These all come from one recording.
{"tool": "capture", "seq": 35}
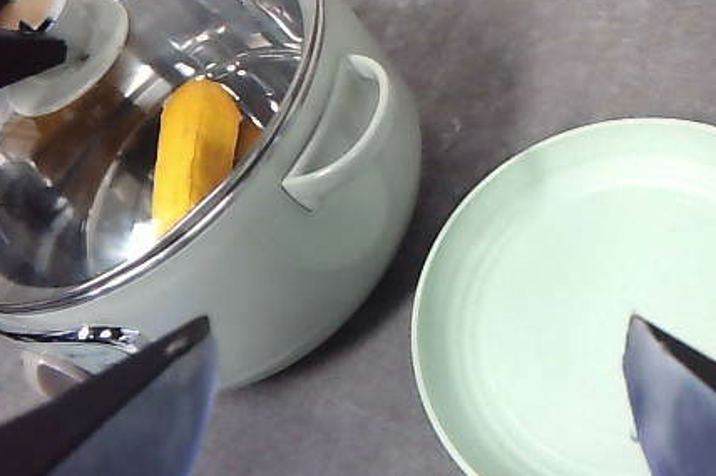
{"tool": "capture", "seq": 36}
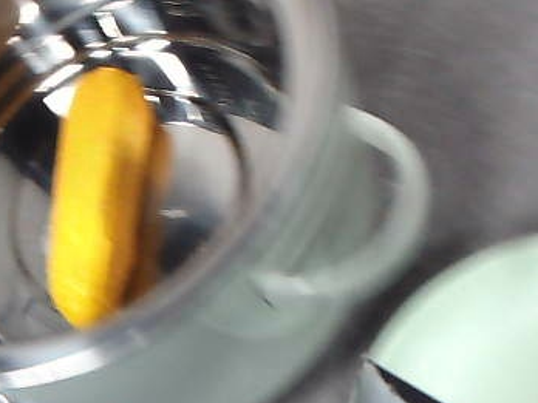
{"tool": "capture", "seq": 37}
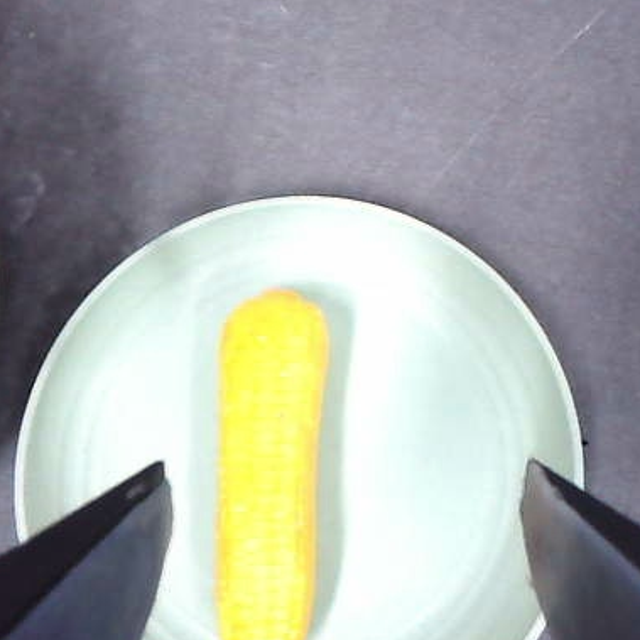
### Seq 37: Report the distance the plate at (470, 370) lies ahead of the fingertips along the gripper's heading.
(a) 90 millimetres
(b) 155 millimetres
(b) 155 millimetres

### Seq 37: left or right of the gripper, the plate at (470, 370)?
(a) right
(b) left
(a) right

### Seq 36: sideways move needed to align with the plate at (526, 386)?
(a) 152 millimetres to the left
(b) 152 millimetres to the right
(b) 152 millimetres to the right

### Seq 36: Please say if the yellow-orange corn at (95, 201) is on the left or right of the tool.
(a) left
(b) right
(a) left

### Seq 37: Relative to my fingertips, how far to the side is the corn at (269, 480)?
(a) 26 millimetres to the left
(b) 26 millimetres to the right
(a) 26 millimetres to the left

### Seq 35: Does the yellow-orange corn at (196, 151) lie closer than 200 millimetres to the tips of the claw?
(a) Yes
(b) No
(b) No

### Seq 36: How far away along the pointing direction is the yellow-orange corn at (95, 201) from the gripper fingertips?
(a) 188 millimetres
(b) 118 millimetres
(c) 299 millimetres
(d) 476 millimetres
(a) 188 millimetres

